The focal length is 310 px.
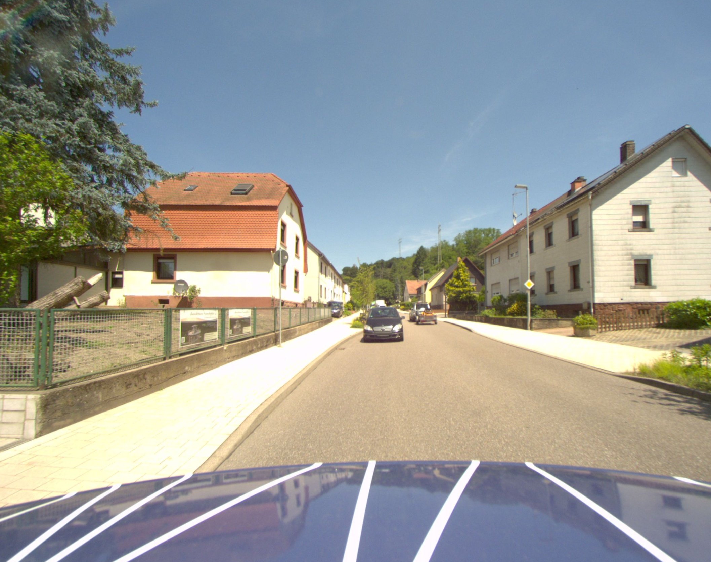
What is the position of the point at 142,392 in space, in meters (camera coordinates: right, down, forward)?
(-3.24, 1.72, 4.73)

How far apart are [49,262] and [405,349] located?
9.74m

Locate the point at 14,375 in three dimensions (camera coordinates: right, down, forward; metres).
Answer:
(-3.98, 1.12, 3.73)

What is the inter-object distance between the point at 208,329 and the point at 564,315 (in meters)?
19.8

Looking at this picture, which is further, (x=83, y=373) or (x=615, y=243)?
(x=615, y=243)

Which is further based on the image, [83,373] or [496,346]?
[496,346]

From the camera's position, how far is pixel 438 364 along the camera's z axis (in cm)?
824

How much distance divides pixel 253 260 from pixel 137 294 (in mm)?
7358

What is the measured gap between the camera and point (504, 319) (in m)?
19.7

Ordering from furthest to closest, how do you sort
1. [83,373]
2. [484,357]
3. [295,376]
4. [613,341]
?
[613,341]
[484,357]
[295,376]
[83,373]

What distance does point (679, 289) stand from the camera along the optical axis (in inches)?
605

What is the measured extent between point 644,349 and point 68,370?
14.6 metres

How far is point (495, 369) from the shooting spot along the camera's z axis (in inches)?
292

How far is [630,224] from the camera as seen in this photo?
15.9 m

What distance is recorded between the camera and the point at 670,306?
41.0 feet

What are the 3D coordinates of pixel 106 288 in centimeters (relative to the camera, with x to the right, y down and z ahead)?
(-1500, 54, 1941)

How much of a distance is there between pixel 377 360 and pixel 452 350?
3.20m

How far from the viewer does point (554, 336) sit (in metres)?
14.1

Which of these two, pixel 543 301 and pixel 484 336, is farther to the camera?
pixel 543 301

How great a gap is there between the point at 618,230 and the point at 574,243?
2077 millimetres

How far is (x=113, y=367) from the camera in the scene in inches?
193

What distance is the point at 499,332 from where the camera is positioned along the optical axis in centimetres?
1662

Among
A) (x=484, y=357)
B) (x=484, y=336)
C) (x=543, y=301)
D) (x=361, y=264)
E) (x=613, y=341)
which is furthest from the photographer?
(x=361, y=264)
